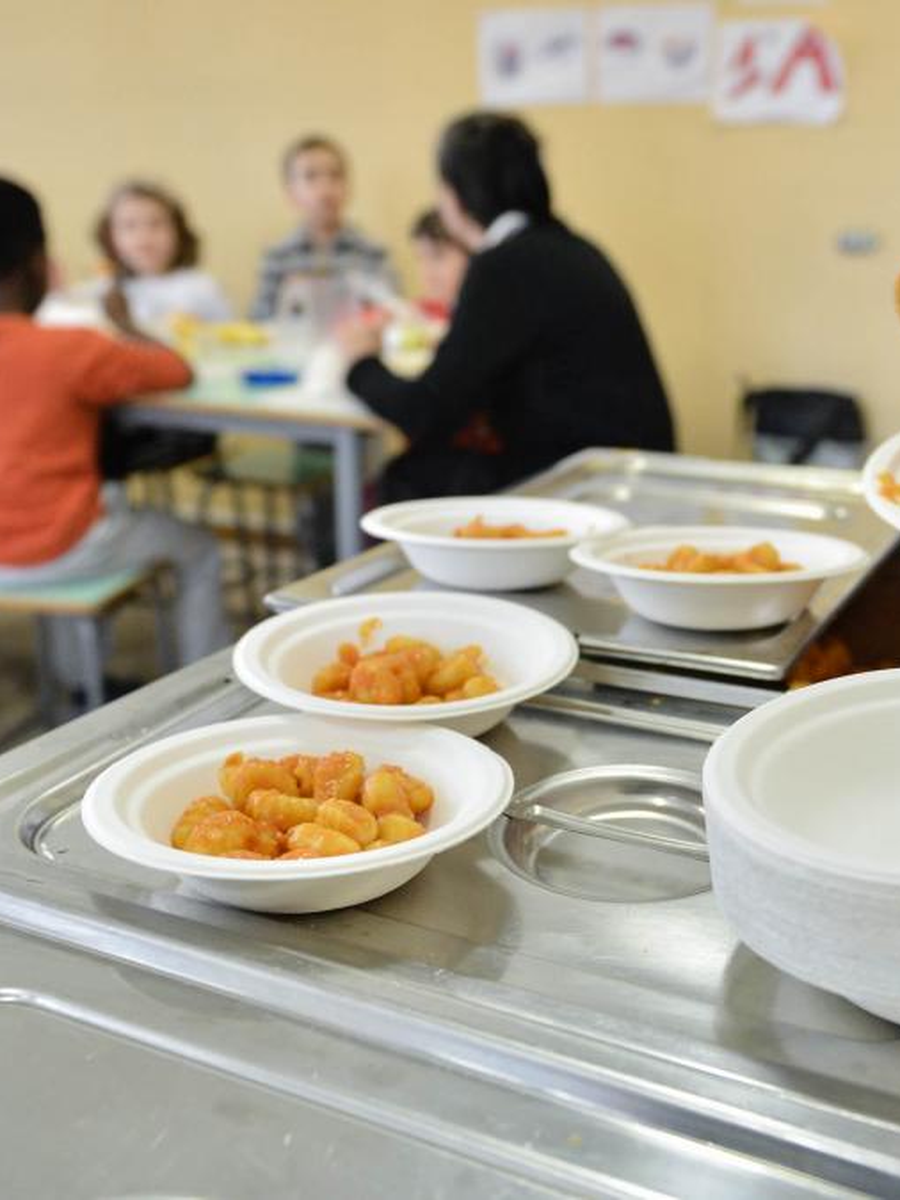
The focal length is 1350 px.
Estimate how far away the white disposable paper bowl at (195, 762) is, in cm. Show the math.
Edge pixels: (80, 808), (507, 808)
Physical span ≈ 28.9 cm
Span in the image = 507 − 80 = 427 px
Distance from the camera = focal length × physical span ÷ span in the image = 1350 × 28.9 ÷ 427 = 91.4 cm
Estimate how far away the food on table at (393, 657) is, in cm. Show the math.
Edge pixels: (319, 668), (498, 688)
Physical span ≈ 15.1 cm
Span in the image = √((498 − 319)² + (688 − 668)²) = 180 px
Distance from the camera = focal length × physical span ÷ span in the image = 1350 × 15.1 ÷ 180 = 113.2 cm
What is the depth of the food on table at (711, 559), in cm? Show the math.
Edge pixels: (646, 564), (795, 565)
Physical span ≈ 14.8 cm
Span in the image = √((795 − 646)² + (565 − 564)²) = 149 px
Distance from the camera = focal length × physical span ÷ span in the image = 1350 × 14.8 ÷ 149 = 134.1 cm
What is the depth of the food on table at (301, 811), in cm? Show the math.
Edge pixels: (183, 808), (435, 803)
Physical span ≈ 17.0 cm
Span in the image = √((435 − 183)² + (808 − 803)²) = 252 px
Distance from the camera = focal length × physical span ÷ span in the image = 1350 × 17.0 ÷ 252 = 91.1 cm
